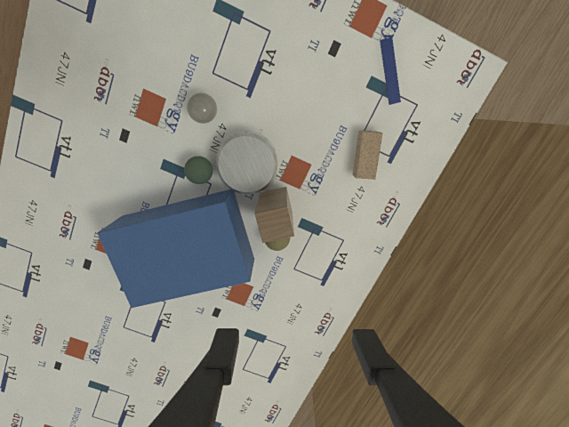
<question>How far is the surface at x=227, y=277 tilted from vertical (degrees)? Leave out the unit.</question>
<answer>90</answer>
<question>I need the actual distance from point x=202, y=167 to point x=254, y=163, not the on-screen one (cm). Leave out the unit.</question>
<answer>7.2</answer>
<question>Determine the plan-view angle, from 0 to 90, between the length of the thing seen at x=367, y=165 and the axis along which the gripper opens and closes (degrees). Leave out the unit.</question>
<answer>87</answer>
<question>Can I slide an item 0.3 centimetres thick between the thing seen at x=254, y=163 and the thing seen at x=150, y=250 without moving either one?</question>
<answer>yes</answer>
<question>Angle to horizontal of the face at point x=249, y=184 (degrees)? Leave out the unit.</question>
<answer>0</answer>
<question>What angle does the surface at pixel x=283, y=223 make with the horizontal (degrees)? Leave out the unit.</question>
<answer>0</answer>
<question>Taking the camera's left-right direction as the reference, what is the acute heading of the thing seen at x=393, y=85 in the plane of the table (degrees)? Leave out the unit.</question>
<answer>76</answer>
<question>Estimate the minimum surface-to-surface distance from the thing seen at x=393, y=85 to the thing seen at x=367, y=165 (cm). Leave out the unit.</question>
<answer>3.8</answer>
